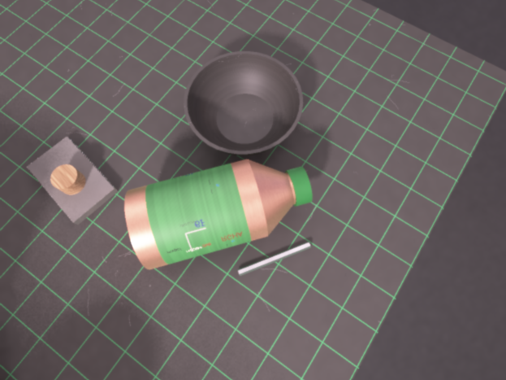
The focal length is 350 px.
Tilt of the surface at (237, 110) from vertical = 90 deg
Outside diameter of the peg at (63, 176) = 2.2 cm
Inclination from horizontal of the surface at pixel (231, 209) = 24 deg
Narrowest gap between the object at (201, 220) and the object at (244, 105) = 0.7 cm
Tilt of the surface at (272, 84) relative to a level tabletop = 52 deg
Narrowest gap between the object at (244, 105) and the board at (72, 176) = 8.7 cm
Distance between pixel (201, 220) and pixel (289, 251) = 8.7 cm
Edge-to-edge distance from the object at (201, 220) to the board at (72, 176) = 3.3 cm
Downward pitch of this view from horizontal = 71 deg
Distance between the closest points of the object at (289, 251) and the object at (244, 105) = 8.5 cm
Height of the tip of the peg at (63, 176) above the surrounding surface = 1.6 cm
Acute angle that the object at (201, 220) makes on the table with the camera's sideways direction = 15 deg
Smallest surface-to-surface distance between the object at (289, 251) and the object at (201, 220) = 2.1 cm
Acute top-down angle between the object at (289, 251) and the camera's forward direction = 73 deg
